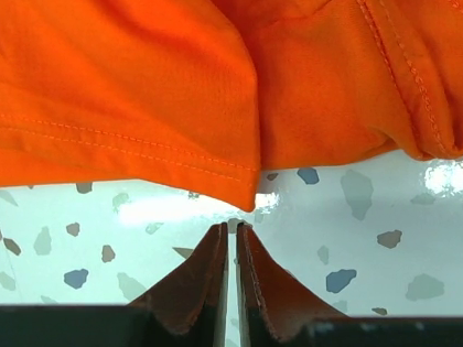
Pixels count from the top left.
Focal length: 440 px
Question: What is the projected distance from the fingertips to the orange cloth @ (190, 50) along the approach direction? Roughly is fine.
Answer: The fingertips would come level with the orange cloth after a forward move of 0.06 m.

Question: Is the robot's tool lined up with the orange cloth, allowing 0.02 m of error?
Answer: No.

